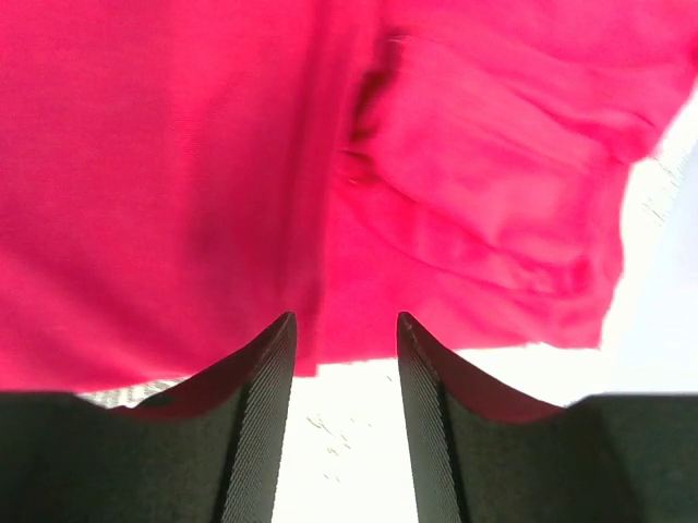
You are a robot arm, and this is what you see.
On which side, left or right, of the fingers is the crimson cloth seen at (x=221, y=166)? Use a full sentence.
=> To bring the tool in line with the crimson cloth, nudge it left.
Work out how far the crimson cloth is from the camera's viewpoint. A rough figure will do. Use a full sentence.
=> The distance between the lens and the crimson cloth is 16 centimetres.
